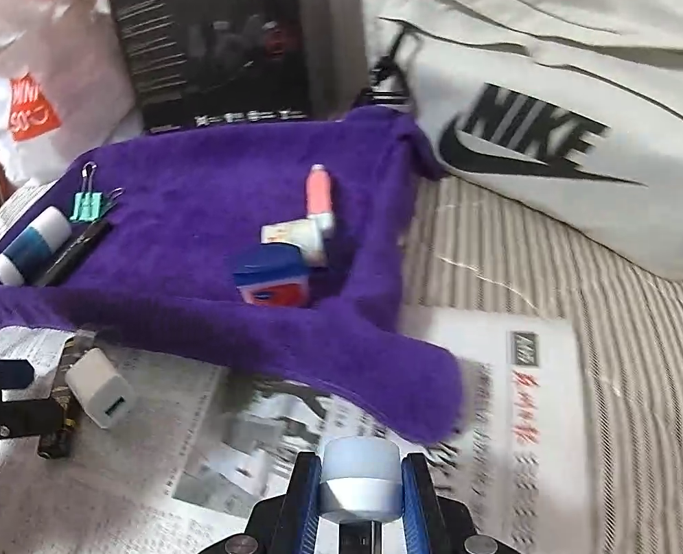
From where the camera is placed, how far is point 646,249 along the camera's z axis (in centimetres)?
22.5

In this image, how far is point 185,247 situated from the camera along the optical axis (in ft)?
0.920

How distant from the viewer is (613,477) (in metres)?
0.142

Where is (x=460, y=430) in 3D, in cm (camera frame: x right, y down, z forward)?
(5.1, 6.5, 16.6)

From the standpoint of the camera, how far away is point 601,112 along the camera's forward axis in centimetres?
20.1

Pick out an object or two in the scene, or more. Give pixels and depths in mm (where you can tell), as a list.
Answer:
- Miniso bag (30,91)
- black box (215,22): 349 mm
- towel (215,276): 254 mm
- small round USB light (360,482): 98 mm
- white Nike bag (593,118): 205 mm
- newspaper (188,441): 178 mm

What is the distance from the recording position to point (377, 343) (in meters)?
0.163

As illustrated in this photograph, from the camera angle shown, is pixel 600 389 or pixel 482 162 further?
pixel 482 162

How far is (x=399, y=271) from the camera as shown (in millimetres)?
213

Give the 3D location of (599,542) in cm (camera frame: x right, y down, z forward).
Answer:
(10.6, 10.3, 12.2)

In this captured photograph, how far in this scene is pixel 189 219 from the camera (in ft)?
1.005

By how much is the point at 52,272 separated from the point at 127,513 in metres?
0.207

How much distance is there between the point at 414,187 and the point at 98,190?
305mm

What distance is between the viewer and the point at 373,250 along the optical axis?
0.208 metres

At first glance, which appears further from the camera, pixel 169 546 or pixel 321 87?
pixel 321 87

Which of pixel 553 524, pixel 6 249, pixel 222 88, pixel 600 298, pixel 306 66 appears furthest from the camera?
pixel 222 88

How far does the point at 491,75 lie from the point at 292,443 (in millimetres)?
245

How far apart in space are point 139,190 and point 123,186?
31 mm
